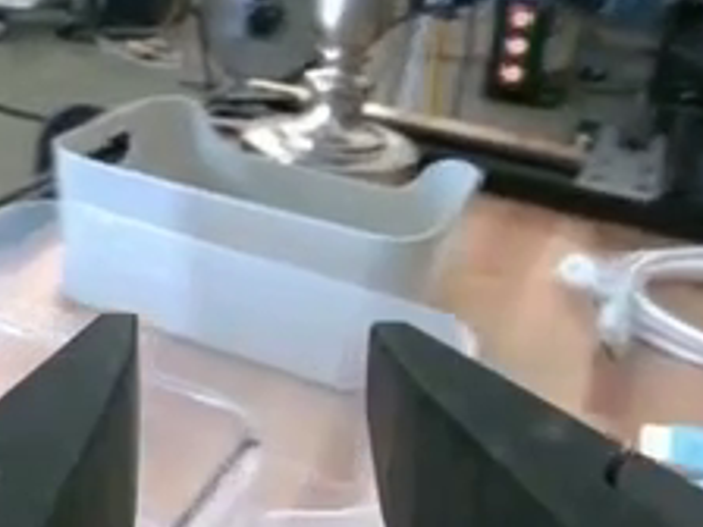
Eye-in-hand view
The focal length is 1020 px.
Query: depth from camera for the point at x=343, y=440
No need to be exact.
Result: 0.37 m.
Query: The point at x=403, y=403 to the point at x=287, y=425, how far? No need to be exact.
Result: 0.29 m.
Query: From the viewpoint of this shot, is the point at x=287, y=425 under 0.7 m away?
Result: Yep.
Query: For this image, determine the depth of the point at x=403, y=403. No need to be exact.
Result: 0.10 m.
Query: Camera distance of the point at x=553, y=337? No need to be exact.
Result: 0.45 m.
